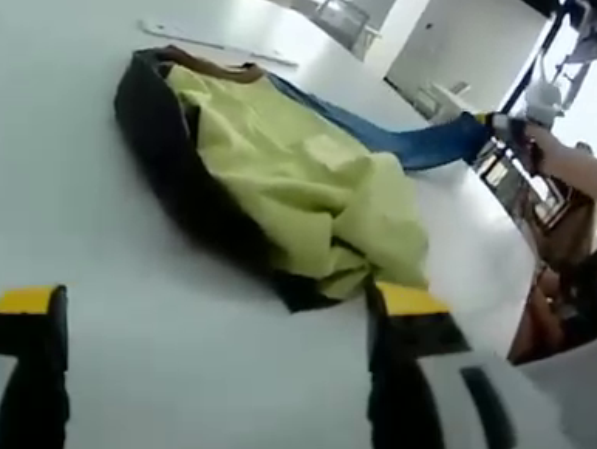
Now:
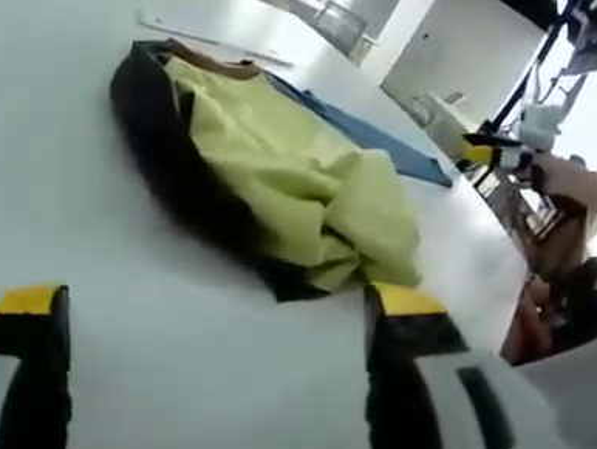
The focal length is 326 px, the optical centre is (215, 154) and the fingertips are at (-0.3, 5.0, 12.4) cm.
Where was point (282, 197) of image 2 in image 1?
[290, 209]
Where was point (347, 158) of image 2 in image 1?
[355, 163]
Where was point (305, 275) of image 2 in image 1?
[315, 286]
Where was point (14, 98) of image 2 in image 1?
[17, 114]
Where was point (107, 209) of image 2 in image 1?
[113, 224]
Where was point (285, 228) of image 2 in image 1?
[294, 241]
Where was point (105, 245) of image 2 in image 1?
[112, 259]
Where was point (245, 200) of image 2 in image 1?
[252, 214]
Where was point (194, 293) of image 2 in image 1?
[203, 306]
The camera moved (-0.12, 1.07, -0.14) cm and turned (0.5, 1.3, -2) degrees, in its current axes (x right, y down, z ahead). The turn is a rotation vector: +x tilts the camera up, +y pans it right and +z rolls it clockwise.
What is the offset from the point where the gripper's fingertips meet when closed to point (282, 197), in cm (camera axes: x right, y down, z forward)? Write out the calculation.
Same point in image 1: (290, 209)
Lens distortion: small
With the camera's turn undone = (290, 209) rotated by (-0.5, -1.3, 2) degrees = (280, 214)
Parallax in y = 214 - 197 = 17 px
Pixels from centre = 214 - 154 = 60 px
Depth = (focal length * move down - pixels from centre * move ahead) / parallax = (326 * 1.07 - 60 * (-0.14)) / 17 = (348.82 - (-8.4)) / 17 = 357.22 / 17 = 21.0 cm
Right of the camera = (x - centre x) * depth / focal length = (282 - 215) * 21.0 / 326 = 4.3 cm
Down from the camera = (y - centre y) * depth / focal length = (197 - 154) * 21.0 / 326 = 2.8 cm
From the fingertips = (right, down, depth) - fingertips = (4.3, 2.8, 21.0) - (-0.3, 5.0, 12.4) = (4.6, -2.2, 8.6) cm
Is that point where the fingertips would close? no
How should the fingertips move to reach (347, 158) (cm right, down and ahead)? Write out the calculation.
Same point in image 1: (355, 163)
Lens distortion: too large to triangulate
Estimated depth: about 24.4 cm
Right of the camera: about 10.5 cm
Down from the camera: about 0.4 cm
From the fingertips = (right, down, depth) - fingertips = (10.5, 0.4, 24.4) - (-0.3, 5.0, 12.4) = (10.8, -4.6, 12.0) cm
Is that point where the fingertips would close? no
